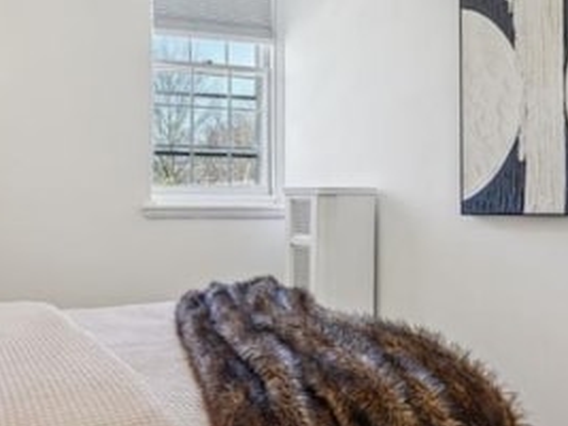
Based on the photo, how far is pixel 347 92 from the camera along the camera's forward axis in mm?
3436

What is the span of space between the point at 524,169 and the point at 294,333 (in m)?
1.28

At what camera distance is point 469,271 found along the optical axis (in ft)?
9.10

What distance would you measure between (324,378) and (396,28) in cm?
221

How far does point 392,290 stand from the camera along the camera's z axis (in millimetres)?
3165

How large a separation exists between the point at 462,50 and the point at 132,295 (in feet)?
6.19

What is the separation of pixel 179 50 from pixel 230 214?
96cm

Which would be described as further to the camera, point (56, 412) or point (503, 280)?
point (503, 280)

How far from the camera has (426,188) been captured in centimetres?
298

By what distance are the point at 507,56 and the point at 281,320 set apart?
4.67ft

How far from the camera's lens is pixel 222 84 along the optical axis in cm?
381

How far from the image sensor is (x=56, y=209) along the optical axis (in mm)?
3121

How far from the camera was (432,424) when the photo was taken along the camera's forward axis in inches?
46.8

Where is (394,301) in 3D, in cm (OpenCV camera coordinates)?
(49, 40, 316)

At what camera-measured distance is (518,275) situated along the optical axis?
2563 millimetres

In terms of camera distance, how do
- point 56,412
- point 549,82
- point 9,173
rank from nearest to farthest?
1. point 56,412
2. point 549,82
3. point 9,173

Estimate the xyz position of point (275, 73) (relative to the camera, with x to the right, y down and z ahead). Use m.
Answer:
(-0.07, -0.82, 3.95)

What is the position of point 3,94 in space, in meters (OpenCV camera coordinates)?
(-1.32, -0.55, 2.98)

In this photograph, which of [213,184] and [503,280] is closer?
[503,280]

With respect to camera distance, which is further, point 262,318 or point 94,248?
point 94,248

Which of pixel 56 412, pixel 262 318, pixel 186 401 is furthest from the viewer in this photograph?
pixel 262 318

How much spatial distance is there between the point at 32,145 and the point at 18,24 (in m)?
0.58

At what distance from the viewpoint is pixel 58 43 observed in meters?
3.11
